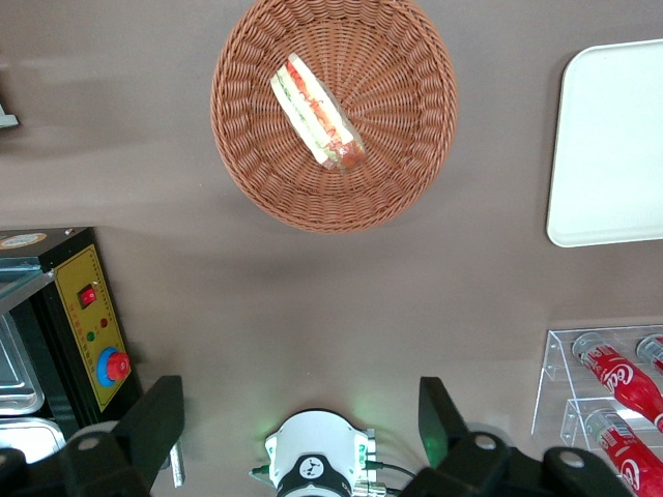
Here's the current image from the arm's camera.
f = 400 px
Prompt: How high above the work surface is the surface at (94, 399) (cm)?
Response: 11.6 centimetres

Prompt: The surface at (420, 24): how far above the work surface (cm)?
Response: 5.9 centimetres

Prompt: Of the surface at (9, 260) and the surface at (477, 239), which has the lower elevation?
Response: the surface at (477, 239)

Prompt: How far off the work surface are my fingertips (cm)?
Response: 42.9 centimetres

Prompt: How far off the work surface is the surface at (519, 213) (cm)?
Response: 0.0 centimetres

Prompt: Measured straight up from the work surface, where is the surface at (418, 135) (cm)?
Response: 1.9 centimetres

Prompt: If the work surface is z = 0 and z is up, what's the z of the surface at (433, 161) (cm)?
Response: 5.7 centimetres

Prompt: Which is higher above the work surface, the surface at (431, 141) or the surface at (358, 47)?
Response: the surface at (431, 141)

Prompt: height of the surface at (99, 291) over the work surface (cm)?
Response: 3.4 centimetres

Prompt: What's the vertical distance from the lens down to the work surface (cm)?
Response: 56.0 centimetres

